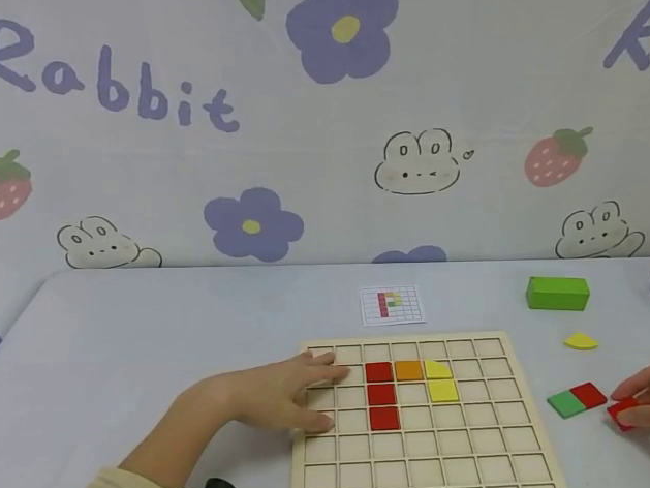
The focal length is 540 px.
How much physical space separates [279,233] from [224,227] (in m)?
0.068

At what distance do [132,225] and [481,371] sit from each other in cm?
45.9

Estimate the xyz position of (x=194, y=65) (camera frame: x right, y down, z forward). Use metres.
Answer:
(-0.128, -0.194, 0.551)

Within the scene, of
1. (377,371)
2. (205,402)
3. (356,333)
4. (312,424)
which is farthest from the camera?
(356,333)

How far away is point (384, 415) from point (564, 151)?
0.379 meters

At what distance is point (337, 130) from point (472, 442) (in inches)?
14.48

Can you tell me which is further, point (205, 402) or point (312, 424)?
point (312, 424)

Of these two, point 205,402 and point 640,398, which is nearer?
point 205,402

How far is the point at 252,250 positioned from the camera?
69.2 cm

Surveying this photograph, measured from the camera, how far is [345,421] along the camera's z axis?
0.481m

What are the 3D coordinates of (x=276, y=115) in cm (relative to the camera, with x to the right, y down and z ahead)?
(-5.0, -14.8, 57.2)

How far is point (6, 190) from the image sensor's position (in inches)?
24.34

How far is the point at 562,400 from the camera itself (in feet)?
1.583

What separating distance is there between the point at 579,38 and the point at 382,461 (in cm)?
48.0

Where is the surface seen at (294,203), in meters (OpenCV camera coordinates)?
(-0.036, -0.052, 0.643)

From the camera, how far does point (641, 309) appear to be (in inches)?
22.87

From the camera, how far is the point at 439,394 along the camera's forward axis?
497 millimetres

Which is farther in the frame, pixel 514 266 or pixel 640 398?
pixel 514 266

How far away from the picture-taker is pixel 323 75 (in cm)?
54.0

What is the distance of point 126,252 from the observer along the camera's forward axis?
0.715 meters

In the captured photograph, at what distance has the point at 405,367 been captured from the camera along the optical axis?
52.7cm

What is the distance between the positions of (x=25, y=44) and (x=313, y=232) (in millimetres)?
357

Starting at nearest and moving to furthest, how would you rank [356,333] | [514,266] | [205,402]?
[205,402], [356,333], [514,266]
